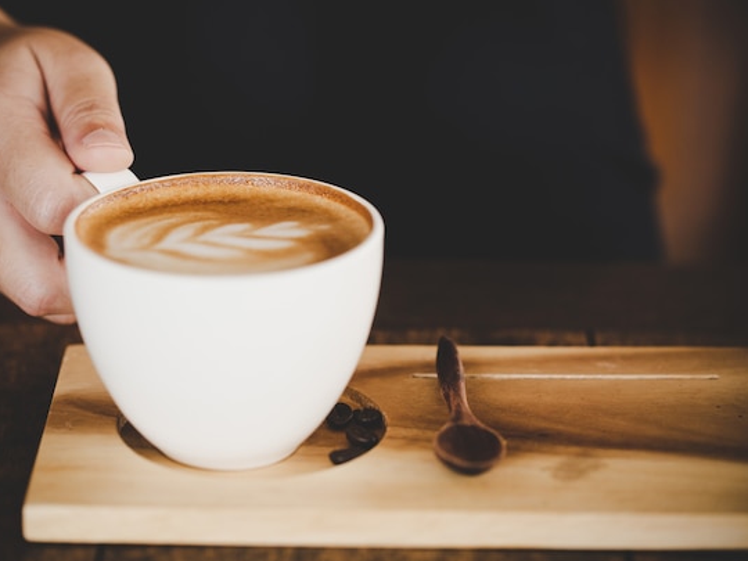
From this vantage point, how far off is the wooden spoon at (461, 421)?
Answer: Approx. 0.431 meters
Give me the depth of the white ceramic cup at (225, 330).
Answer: Approx. 0.372 meters
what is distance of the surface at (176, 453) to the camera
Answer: Approx. 0.412 meters
